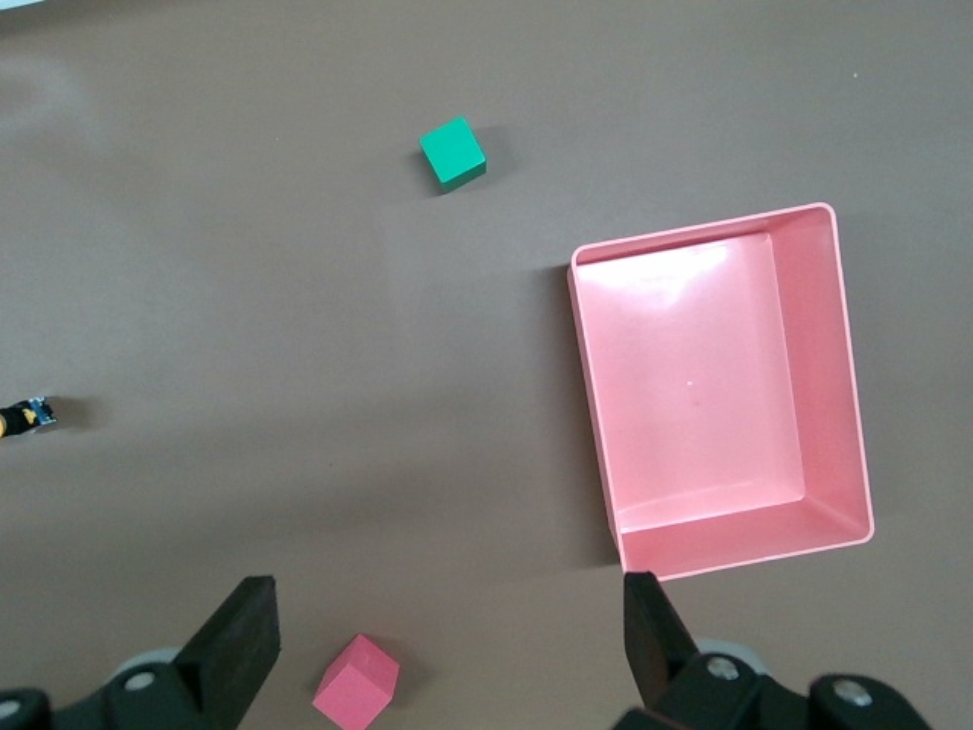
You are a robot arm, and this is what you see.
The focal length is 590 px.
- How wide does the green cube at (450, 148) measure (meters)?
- 0.048 m.
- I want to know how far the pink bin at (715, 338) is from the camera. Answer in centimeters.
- 62.6 cm.
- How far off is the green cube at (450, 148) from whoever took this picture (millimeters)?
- 563 mm.
